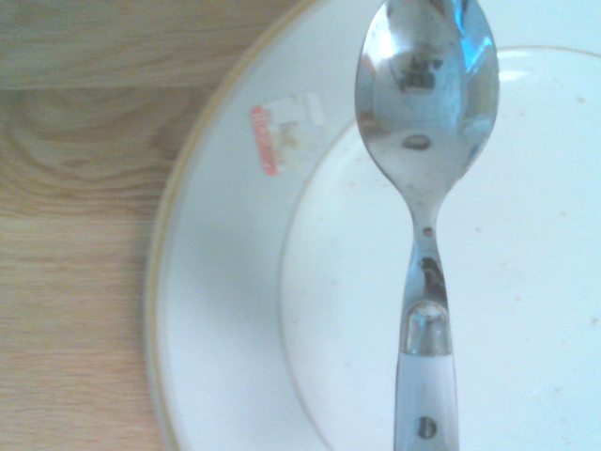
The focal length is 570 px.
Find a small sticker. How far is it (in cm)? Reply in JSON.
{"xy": [288, 124], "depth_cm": 22.1}
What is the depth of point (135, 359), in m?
0.223
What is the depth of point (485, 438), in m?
0.218
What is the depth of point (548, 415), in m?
0.218
